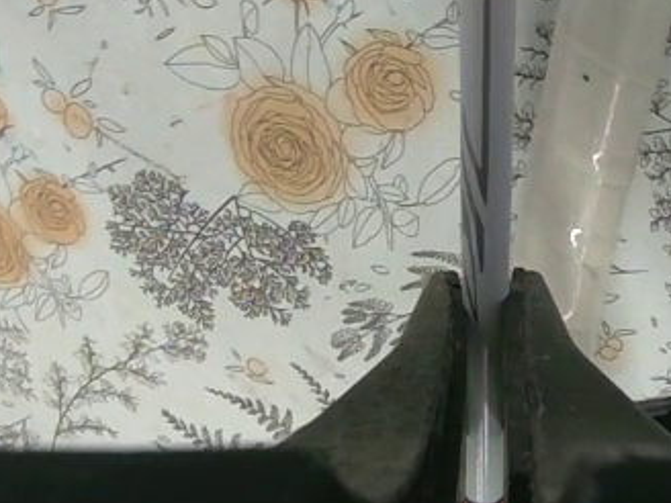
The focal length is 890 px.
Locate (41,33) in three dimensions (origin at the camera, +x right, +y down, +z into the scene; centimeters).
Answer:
(-9.0, -6.9, 29.1)

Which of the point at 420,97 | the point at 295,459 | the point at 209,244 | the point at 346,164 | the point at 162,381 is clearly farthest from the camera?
the point at 162,381

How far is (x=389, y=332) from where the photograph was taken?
0.938ft

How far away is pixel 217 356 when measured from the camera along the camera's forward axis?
1.079 ft

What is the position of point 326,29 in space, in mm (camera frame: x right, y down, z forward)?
(-2, -61, 242)

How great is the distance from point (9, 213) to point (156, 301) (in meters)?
0.06

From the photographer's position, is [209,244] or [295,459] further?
[209,244]

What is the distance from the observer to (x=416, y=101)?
240 mm

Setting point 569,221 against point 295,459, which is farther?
point 569,221

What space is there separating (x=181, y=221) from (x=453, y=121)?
0.356 feet

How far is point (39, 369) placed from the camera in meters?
0.38

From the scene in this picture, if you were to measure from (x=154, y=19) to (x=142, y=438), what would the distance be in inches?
7.04

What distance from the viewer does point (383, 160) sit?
0.834ft

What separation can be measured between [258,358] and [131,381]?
0.06 meters

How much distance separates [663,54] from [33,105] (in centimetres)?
21.0

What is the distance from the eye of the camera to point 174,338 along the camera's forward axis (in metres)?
0.34

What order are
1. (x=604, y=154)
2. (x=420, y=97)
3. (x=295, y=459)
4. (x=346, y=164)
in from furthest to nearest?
(x=346, y=164) → (x=420, y=97) → (x=604, y=154) → (x=295, y=459)

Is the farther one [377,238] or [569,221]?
[377,238]

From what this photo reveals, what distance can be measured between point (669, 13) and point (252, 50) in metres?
0.12

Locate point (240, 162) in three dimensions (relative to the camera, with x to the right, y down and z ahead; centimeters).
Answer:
(-2.8, -2.8, 28.0)

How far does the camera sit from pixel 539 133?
205mm

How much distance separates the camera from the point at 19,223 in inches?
13.46

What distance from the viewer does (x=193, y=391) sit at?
13.58 inches
